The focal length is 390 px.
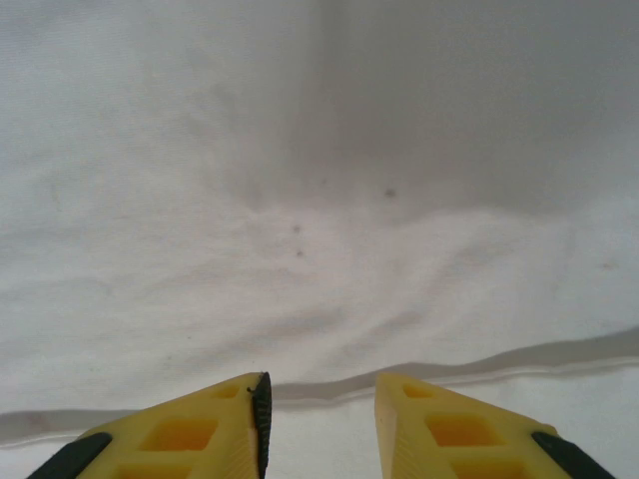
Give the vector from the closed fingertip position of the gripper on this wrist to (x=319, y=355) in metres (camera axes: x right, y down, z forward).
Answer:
(-0.001, 0.007, 0.056)

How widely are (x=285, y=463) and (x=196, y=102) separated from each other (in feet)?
0.476

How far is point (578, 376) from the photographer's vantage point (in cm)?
14.3

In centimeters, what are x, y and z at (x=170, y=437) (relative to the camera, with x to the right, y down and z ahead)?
(-2.7, 3.6, 7.1)

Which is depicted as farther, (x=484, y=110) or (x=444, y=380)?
(x=444, y=380)

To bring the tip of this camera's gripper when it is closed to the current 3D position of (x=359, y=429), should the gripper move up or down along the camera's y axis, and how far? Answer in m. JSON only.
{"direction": "down", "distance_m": 0.039}

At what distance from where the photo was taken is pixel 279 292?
144mm

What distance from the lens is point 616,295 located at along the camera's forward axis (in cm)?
13.4

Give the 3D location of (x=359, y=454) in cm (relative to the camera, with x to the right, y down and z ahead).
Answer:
(1.6, 8.6, 15.9)

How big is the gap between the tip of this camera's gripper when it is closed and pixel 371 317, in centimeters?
5.4

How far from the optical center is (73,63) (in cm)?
12.9

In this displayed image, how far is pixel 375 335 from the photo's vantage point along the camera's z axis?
0.145 m

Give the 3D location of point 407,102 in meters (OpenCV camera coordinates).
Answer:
(0.028, -0.045, 0.124)

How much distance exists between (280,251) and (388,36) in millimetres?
78

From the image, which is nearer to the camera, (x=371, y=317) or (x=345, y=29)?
(x=345, y=29)

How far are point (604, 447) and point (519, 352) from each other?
53mm

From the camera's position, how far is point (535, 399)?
14.6cm

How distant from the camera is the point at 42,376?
0.531ft

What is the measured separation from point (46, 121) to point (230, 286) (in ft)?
0.280

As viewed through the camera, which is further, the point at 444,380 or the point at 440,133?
the point at 444,380

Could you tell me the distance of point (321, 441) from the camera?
15.9 cm

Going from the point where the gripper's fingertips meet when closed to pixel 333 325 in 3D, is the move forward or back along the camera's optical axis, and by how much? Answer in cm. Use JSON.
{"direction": "forward", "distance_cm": 5.2}

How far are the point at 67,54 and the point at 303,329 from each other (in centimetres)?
12.3

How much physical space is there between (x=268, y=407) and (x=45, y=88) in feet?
0.420

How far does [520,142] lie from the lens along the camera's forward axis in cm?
12.4
